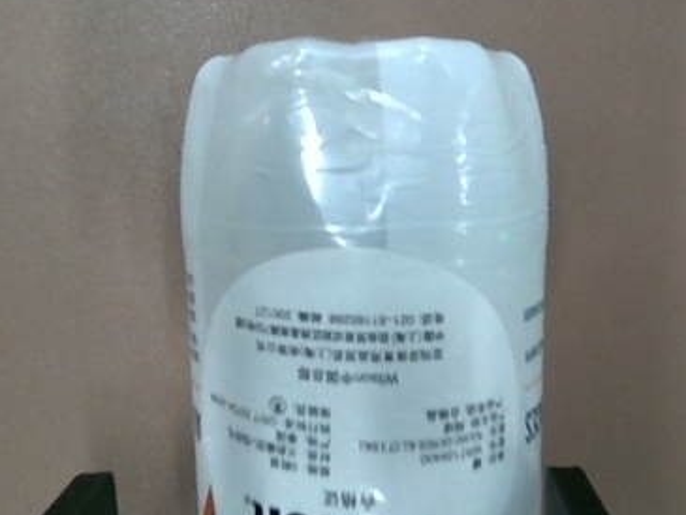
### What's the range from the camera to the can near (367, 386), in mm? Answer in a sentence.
The camera sees the can near (367, 386) at a depth of 124 millimetres.

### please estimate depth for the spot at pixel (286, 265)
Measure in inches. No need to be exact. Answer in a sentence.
In camera coordinates, the spot at pixel (286, 265) has a depth of 5 inches.

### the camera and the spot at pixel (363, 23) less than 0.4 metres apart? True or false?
True.

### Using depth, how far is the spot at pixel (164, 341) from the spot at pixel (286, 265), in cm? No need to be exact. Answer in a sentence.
The estimated distance from the spot at pixel (286, 265) to the spot at pixel (164, 341) is 8 centimetres.

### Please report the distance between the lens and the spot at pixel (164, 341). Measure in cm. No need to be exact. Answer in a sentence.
Measured from the camera, the spot at pixel (164, 341) is 19 centimetres away.

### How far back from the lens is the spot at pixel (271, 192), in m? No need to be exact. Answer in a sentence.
The spot at pixel (271, 192) appears at a camera distance of 0.12 metres.

